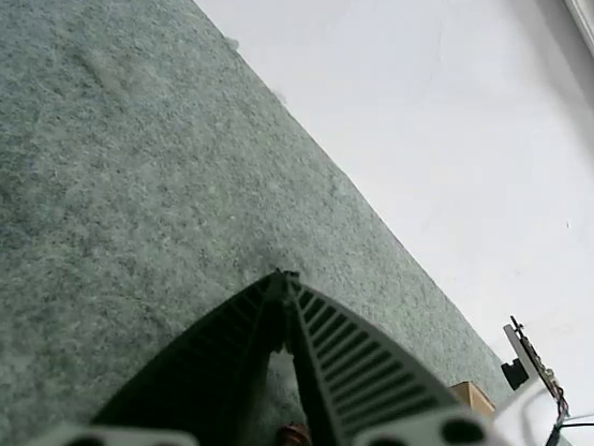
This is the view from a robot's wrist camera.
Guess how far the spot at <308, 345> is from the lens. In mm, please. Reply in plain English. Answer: Relative to the camera, the spot at <308, 345> sits at a depth of 103 millimeters.
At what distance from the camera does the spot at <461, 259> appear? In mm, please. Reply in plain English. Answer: The depth of the spot at <461, 259> is 563 millimeters.
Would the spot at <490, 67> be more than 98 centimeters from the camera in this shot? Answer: no
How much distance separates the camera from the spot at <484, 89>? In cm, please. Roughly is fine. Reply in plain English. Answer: The spot at <484, 89> sits 45 centimeters from the camera.
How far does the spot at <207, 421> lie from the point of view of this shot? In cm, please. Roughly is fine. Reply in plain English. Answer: The spot at <207, 421> sits 8 centimeters from the camera.
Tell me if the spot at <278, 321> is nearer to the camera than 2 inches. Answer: no
